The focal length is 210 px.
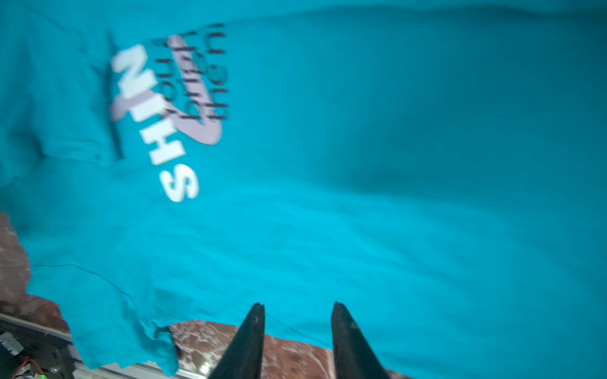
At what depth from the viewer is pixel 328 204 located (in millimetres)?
154

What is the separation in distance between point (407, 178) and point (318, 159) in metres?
0.06

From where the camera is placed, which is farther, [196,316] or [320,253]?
[196,316]

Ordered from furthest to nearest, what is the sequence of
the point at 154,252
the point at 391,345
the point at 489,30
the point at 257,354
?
the point at 154,252 → the point at 391,345 → the point at 489,30 → the point at 257,354

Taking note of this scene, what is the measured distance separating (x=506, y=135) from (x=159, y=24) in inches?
8.85

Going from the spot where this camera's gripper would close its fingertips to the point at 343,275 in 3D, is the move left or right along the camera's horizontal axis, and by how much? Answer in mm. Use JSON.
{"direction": "right", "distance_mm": 38}

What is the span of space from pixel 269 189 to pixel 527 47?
162 mm

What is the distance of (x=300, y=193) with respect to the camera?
0.16 m

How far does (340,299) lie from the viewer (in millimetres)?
175

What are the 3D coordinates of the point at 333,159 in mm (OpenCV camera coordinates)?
(25, -20, 145)

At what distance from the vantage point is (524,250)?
0.14 metres

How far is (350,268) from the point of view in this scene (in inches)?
6.50

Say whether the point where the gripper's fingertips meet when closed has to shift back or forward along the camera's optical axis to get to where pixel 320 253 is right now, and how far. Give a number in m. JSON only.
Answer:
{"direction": "forward", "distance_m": 0.073}

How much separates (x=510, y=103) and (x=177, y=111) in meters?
0.21

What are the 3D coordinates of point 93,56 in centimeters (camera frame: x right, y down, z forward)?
(-15.0, -9.3, 15.8)

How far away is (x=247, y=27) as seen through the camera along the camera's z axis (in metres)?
0.13

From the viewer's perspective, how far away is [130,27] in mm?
147

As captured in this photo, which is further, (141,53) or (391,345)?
(391,345)

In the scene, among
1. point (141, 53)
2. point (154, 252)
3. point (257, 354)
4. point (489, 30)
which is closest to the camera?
point (257, 354)

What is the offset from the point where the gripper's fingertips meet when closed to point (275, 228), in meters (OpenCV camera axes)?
(-0.015, -0.023, 0.074)

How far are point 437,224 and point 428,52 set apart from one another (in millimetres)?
98

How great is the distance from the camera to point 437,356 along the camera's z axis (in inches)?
6.67

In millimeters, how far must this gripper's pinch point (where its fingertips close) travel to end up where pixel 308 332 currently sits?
120

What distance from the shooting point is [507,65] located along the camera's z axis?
4.40 inches

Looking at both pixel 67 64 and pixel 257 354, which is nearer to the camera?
pixel 257 354

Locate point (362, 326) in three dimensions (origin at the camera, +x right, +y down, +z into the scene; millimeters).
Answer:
(55, 106, 177)

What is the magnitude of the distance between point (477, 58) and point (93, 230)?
334mm
